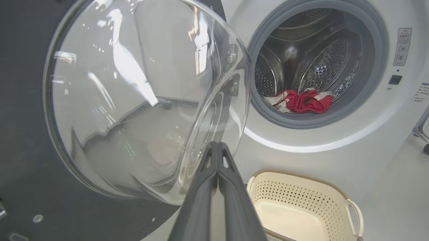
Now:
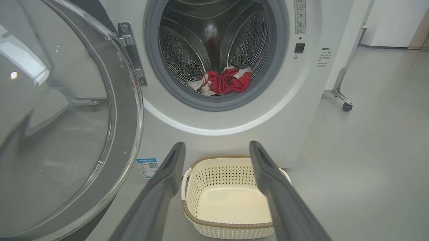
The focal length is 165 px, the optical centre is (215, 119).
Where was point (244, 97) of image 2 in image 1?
[323, 119]
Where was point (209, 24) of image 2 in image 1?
[290, 46]
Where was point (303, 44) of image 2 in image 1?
[399, 76]
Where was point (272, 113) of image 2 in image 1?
[351, 140]
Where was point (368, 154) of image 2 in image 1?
out of view
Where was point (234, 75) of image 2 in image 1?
[315, 96]
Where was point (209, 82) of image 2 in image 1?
[287, 99]
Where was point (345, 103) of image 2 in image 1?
[427, 145]
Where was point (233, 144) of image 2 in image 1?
[299, 163]
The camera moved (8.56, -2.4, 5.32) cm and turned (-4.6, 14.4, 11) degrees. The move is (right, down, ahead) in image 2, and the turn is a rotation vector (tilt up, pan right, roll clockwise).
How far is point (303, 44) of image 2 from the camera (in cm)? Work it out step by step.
Match in image 1: (399, 76)
Lens distortion: too large to triangulate
Depth by eye ~ 36.0 cm
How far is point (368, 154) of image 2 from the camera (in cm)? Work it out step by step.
Match in image 1: out of view, so can't triangulate
Depth by eye ~ 69.1 cm
